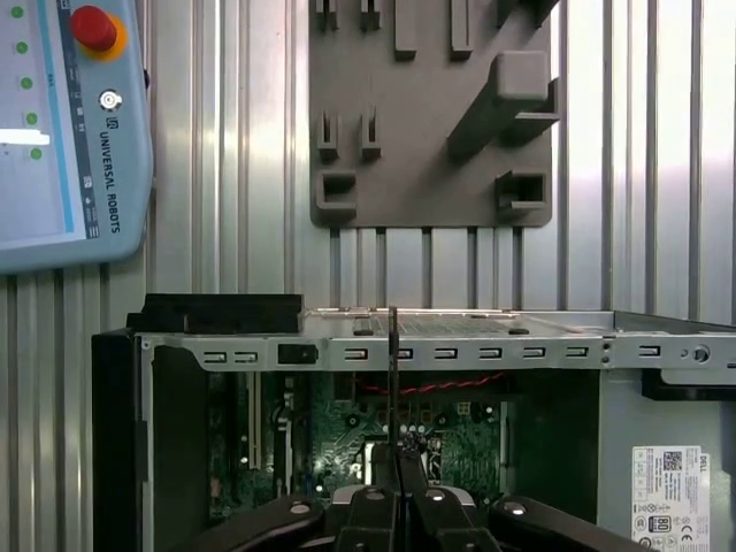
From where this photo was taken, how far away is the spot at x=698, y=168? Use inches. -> 15.6 in.
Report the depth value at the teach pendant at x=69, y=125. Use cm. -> About 35.4 cm from the camera.
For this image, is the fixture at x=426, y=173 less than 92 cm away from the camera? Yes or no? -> yes
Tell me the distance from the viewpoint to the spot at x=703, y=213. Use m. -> 0.398 m.
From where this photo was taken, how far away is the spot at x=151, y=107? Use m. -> The depth is 0.384 m.
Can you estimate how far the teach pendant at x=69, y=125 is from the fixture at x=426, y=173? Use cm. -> Around 28.7 cm, point to point.
